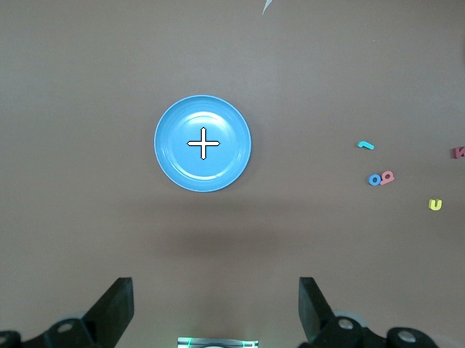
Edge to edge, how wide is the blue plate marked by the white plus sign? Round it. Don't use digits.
twenty centimetres
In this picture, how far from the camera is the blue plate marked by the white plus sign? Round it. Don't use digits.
fifty-nine centimetres
